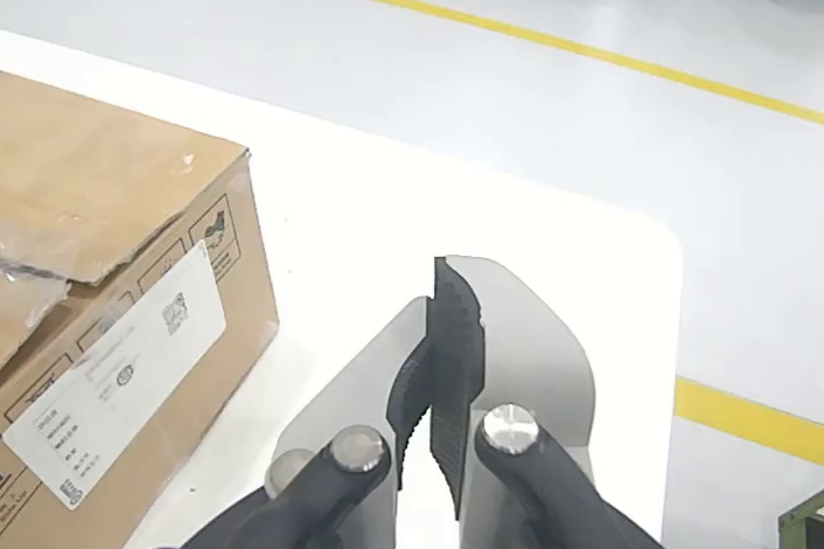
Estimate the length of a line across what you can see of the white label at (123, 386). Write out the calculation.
Real span ≈ 12.6 cm
Opposite edges: (36, 473), (218, 292)
Apparent span = sqrt((218 - 36)^2 + (473 - 292)^2) = 257 px
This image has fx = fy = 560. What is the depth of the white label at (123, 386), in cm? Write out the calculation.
Depth = focal length * real span / apparent span = 560 * 12.6 / 257 = 27.5 cm
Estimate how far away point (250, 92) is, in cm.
173.2
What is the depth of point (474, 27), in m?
2.169
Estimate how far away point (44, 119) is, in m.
0.314
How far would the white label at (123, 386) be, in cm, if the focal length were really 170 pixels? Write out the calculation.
Depth = focal length * real span / apparent span = 170 * 12.6 / 257 = 8.3 cm
